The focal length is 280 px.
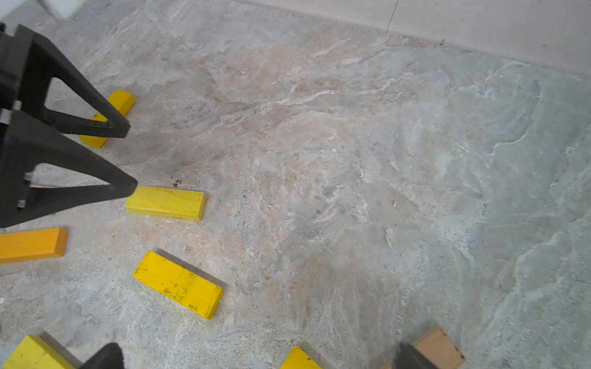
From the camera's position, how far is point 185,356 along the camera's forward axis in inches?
9.59

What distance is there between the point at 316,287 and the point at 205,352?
124 mm

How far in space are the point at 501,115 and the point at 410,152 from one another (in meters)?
0.15

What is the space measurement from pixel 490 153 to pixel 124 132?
42.7cm

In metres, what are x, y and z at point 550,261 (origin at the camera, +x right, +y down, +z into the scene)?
(0.258, 0.075, 0.325)

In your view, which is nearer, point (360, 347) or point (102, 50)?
point (360, 347)

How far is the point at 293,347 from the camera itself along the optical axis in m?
0.26

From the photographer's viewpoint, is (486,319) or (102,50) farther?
(102,50)

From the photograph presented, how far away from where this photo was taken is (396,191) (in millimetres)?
353

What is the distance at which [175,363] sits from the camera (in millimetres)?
239

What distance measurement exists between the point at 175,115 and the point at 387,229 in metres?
0.32

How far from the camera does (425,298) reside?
0.963 feet

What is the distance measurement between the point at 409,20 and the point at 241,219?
425mm

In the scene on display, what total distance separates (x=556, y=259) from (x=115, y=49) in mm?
671

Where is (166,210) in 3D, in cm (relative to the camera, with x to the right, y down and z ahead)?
(-15.1, 2.8, 30.1)

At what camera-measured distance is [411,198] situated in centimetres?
35.0

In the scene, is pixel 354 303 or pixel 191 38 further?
pixel 191 38

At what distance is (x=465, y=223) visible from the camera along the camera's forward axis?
339 millimetres

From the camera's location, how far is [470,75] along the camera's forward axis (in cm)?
46.5

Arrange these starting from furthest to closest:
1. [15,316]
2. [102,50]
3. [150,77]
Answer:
[102,50] → [150,77] → [15,316]

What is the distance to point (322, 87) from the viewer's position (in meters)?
0.43

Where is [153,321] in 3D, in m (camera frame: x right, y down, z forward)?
(-0.144, 0.130, 0.255)

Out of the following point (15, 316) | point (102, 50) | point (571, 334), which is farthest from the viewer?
point (102, 50)
